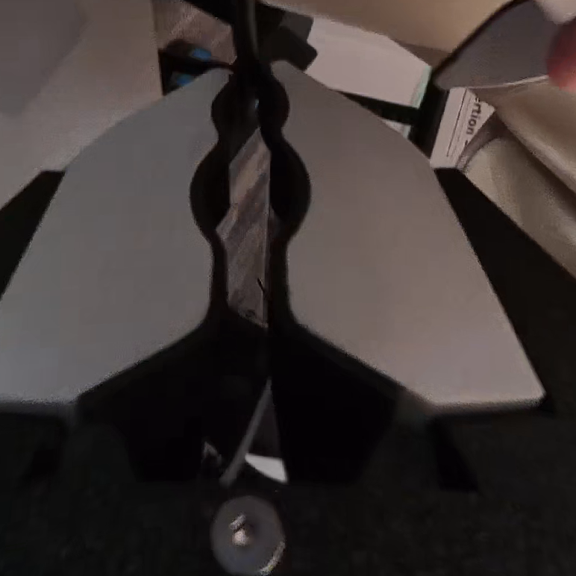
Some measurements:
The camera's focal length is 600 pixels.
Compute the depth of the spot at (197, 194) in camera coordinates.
3.6 inches
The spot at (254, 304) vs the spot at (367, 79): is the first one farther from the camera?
yes
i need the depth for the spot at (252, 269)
141.0 inches
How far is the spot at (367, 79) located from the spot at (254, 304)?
71.2 inches
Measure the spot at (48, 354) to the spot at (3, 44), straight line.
8.2 inches
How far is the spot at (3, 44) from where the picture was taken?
8.9 inches
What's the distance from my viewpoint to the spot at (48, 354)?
2.8 inches
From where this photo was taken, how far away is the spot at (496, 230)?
3.4 inches
